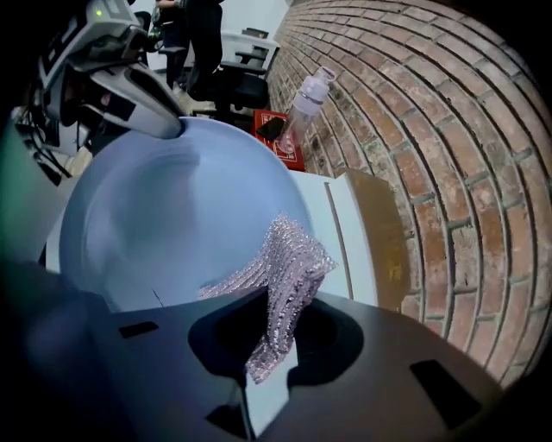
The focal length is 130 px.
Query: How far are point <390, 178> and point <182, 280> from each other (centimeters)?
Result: I get 40.1cm.
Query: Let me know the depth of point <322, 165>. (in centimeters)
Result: Close to 42.3cm.
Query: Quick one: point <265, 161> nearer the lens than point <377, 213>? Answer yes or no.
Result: yes
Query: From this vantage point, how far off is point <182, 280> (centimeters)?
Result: Depth: 11.8cm.
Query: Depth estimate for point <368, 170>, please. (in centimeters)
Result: Looks like 27.3cm.
